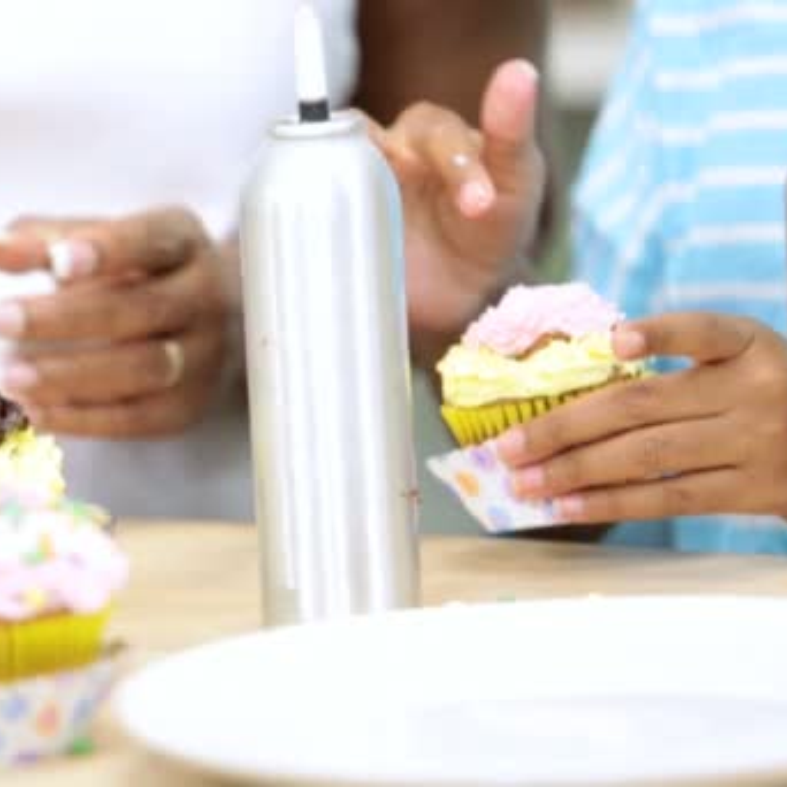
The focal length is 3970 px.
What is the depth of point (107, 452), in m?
1.754
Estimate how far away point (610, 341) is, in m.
1.432
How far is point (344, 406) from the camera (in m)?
1.225
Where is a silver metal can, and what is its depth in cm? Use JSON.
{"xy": [330, 376], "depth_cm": 122.4}
